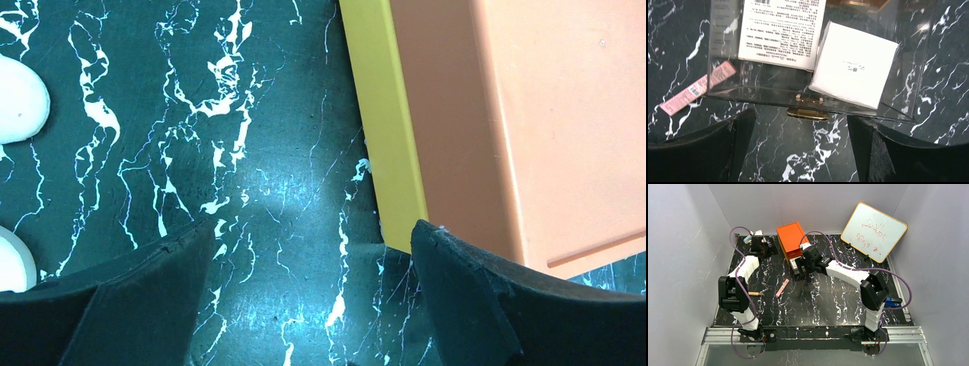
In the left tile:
remaining end effector advance to the orange box seen at x=533, y=114 in inches?
Answer:
1.8 inches
Lateral offset, tool tip to the orange box seen at x=533, y=114 in inches?
Answer:
4.3 inches to the right
